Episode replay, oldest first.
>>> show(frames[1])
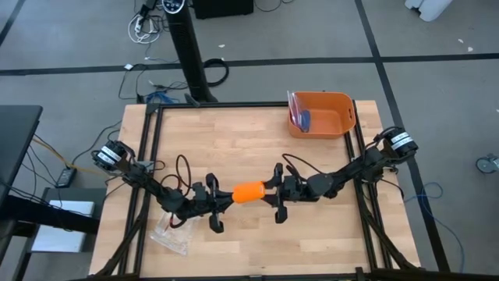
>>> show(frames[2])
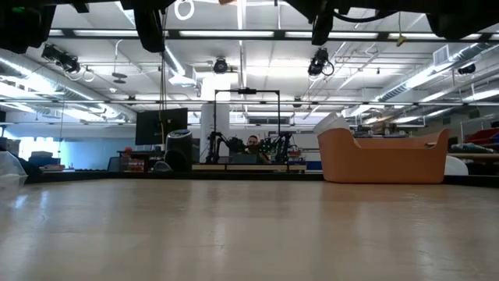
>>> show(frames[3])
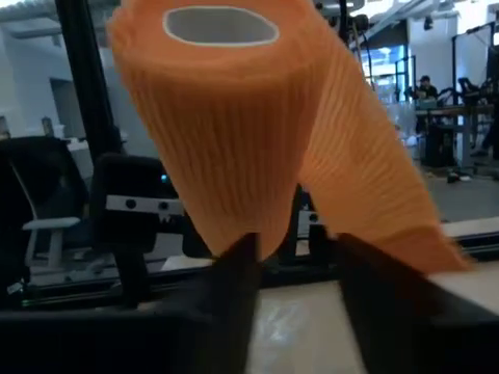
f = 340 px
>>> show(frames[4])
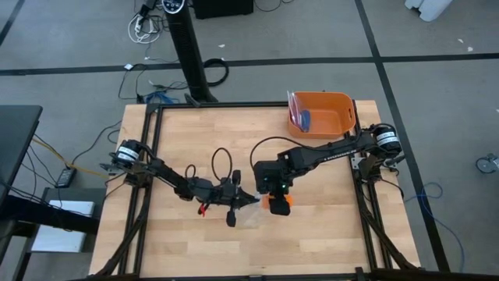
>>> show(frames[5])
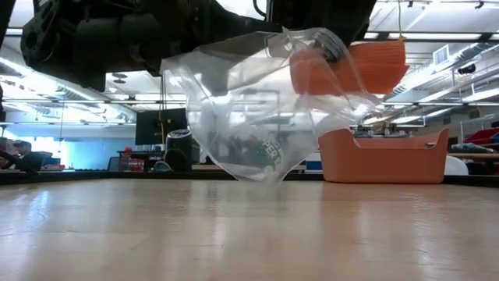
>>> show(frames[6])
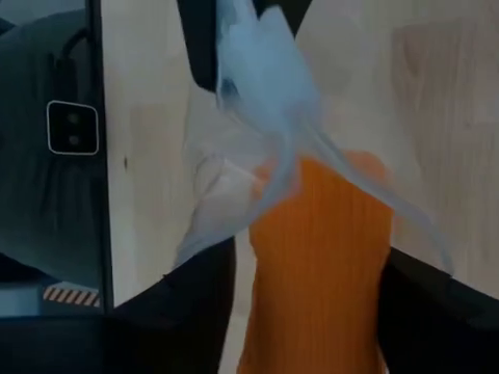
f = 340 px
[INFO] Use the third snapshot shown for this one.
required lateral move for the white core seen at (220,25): left
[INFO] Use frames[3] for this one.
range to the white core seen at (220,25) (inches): 3
